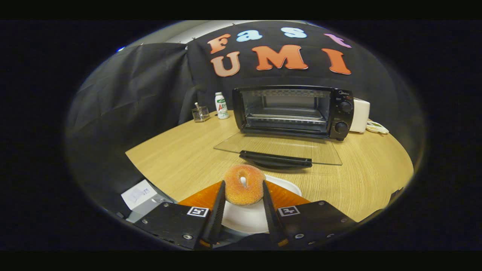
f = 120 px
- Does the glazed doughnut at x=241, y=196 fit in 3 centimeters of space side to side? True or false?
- false
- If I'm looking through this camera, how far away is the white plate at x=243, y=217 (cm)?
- Its depth is about 14.6 centimeters.
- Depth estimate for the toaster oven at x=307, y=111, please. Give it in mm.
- Somewhere near 389 millimeters.
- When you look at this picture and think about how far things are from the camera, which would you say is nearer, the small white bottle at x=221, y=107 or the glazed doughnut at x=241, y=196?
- the glazed doughnut
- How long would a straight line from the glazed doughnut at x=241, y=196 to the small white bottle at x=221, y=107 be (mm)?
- roughly 596 millimeters
